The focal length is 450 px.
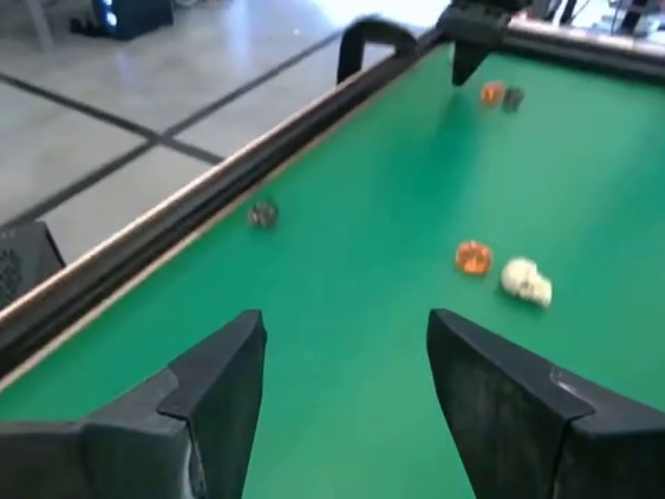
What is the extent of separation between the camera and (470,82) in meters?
0.533

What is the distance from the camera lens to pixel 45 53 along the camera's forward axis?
97.80 inches

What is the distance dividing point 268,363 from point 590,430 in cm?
20.3

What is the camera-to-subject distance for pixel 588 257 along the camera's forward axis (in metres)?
0.323

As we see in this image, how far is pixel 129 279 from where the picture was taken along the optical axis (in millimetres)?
275

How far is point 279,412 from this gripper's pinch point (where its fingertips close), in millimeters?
134

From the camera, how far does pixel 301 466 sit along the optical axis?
206 mm

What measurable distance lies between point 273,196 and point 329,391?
0.172 metres

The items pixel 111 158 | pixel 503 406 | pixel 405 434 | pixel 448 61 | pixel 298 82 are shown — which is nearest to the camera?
pixel 503 406

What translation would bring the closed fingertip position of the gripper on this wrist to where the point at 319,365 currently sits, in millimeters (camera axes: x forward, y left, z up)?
(136, 11, -43)

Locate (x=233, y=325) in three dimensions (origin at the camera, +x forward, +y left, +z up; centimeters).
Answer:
(9.6, 2.2, -1.6)

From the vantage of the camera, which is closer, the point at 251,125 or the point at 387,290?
the point at 387,290

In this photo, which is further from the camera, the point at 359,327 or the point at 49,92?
the point at 49,92

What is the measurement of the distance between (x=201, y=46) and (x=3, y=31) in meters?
1.309

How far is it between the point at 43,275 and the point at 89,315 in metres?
0.455

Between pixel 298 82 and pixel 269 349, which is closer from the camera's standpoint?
pixel 269 349

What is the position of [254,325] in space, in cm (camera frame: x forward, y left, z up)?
(9.5, 1.7, -1.6)

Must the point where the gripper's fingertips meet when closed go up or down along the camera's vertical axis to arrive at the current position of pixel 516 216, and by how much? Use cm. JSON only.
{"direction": "up", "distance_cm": 4.5}

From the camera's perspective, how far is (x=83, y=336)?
0.248 m

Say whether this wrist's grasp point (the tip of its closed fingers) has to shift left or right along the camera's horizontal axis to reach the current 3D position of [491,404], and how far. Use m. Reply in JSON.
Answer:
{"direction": "right", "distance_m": 0.024}

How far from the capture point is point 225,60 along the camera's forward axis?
2534mm

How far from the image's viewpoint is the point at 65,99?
2106 millimetres

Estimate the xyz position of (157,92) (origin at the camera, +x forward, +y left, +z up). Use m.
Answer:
(2.205, 0.883, 0.791)

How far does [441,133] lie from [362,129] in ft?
0.251

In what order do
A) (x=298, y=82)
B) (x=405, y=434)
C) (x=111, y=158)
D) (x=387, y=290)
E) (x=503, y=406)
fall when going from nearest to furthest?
(x=503, y=406) → (x=405, y=434) → (x=387, y=290) → (x=111, y=158) → (x=298, y=82)

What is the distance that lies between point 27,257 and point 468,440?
71.5cm

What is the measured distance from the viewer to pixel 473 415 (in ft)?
0.278
